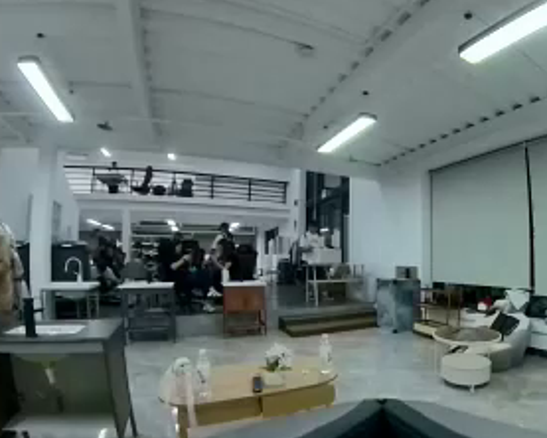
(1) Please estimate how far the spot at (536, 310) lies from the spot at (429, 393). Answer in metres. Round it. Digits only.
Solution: 1.9
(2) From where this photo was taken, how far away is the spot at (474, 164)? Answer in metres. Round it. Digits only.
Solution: 3.5
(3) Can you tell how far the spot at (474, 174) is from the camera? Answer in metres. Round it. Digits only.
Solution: 3.5
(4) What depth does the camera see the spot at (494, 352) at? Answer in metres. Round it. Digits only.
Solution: 2.0
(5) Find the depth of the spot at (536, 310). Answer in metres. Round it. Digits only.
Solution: 2.4
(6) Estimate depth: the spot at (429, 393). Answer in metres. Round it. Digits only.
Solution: 1.9
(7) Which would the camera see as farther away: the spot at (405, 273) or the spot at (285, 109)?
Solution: spot at (405, 273)
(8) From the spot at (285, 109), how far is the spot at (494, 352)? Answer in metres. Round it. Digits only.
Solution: 3.5
